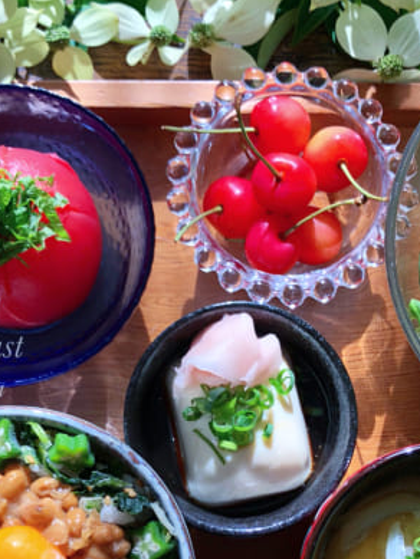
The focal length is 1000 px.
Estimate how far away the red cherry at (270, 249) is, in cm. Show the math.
Edge pixels: (270, 217), (270, 274)
Physical span: about 2.2 cm
Span in the image = 274 - 217 = 57 px
Depth = focal length * physical span / span in the image = 1000 * 2.2 / 57 = 38.6 cm
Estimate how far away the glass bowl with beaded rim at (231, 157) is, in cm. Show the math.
Edge pixels: (290, 64), (290, 310)
Physical span: about 9.9 cm
Span in the image = 310 - 64 = 246 px
Depth = focal length * physical span / span in the image = 1000 * 9.9 / 246 = 40.2 cm
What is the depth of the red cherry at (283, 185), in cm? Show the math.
Edge pixels: (250, 181), (316, 181)
Physical span: about 2.5 cm
Span in the image = 316 - 250 = 66 px
Depth = focal length * physical span / span in the image = 1000 * 2.5 / 66 = 37.9 cm
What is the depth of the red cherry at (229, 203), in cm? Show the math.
Edge pixels: (233, 176), (233, 239)
Physical span: about 2.5 cm
Span in the image = 239 - 176 = 63 px
Depth = focal length * physical span / span in the image = 1000 * 2.5 / 63 = 39.7 cm
